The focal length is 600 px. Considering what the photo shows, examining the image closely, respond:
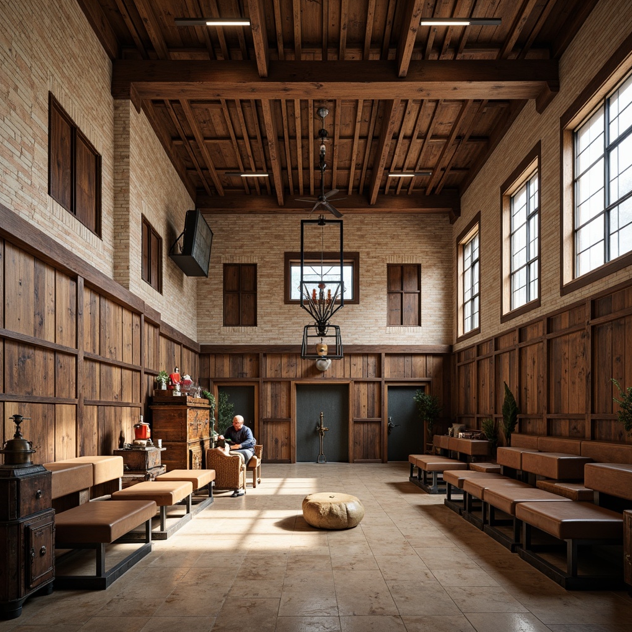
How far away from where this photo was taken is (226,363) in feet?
49.3

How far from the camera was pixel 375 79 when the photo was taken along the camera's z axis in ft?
29.4

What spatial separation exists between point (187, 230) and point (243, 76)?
3.76 m

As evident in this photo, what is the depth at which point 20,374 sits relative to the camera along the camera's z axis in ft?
18.3

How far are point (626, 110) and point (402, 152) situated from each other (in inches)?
239

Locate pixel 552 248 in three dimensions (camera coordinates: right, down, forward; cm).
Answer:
(338, -96, 865)

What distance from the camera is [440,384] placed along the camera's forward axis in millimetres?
15032

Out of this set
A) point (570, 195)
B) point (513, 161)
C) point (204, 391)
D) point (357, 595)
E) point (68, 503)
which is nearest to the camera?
point (357, 595)

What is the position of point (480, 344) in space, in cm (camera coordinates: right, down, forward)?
(337, 59, 1243)

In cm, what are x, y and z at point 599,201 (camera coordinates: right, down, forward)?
(352, -142, 752)

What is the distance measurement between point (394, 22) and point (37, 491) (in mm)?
7411

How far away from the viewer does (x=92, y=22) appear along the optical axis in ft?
25.8

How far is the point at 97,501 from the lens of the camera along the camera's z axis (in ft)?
20.9

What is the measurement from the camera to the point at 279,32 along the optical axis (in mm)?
8369

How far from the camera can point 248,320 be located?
1514cm

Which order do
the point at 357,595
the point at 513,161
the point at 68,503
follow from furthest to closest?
the point at 513,161
the point at 68,503
the point at 357,595

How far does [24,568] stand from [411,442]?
11.8 metres

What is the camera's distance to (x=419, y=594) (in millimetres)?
4714

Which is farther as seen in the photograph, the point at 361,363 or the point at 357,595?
the point at 361,363

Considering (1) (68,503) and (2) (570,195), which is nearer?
(1) (68,503)

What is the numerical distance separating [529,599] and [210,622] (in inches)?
93.5

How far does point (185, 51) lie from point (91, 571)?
23.6 ft
